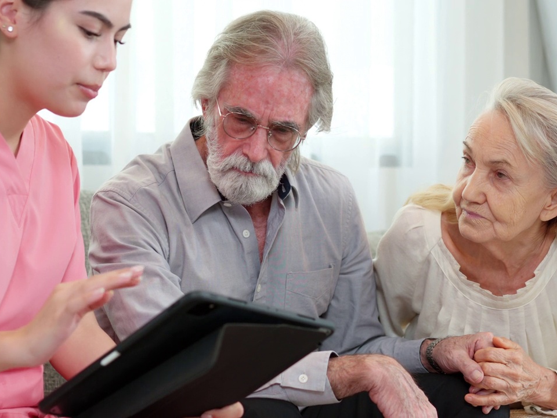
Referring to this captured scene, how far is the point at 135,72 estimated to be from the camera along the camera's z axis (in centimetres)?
252

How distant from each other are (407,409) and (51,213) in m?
0.75

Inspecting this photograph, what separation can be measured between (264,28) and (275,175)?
0.32 m

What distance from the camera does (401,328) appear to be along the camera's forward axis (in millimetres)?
1934

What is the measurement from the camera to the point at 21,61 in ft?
3.54

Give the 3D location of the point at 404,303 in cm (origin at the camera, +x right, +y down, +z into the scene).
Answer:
(32, 24, 189)

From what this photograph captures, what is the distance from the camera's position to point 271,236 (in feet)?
5.55

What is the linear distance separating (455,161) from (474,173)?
4.64 ft

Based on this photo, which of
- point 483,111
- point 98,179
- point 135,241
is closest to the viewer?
point 135,241

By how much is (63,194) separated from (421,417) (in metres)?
0.78

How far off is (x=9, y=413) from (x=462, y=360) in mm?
963

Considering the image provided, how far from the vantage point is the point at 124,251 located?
1.48 m

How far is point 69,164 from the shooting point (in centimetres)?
132

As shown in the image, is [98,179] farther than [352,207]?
Yes

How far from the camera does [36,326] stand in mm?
933

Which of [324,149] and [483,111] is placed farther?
[324,149]

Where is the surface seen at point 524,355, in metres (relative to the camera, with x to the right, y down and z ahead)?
(0.54, 0.32, 1.65)

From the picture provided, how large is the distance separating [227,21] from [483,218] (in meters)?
1.32

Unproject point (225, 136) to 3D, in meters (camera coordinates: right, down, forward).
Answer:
(-0.12, -0.16, 1.59)

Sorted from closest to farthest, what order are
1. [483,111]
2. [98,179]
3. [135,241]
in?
[135,241] → [483,111] → [98,179]

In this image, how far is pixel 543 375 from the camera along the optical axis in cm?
167

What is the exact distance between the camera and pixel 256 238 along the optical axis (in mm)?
1696
